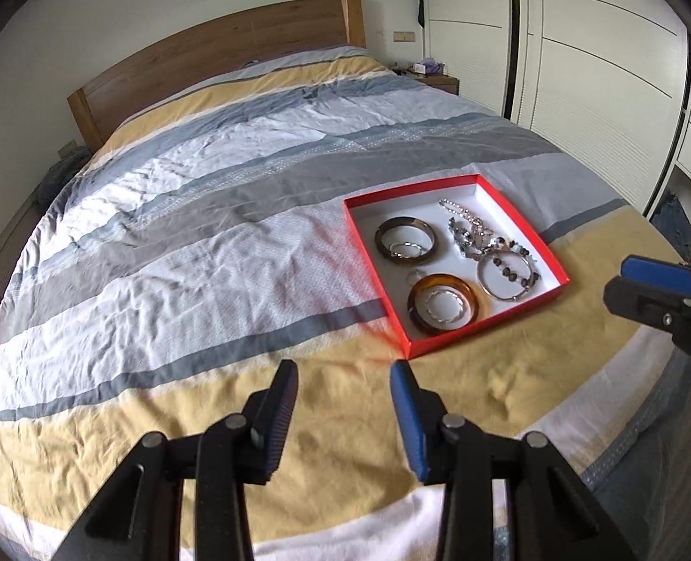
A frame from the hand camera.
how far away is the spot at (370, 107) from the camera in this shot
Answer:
about 72.6 centimetres
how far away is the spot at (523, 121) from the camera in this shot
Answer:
about 114.3 centimetres
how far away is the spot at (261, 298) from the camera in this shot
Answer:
about 30.7 centimetres
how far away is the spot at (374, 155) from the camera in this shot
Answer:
about 49.2 centimetres
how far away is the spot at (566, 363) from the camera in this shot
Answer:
about 21.9 centimetres
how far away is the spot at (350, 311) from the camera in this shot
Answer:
about 29.0 centimetres
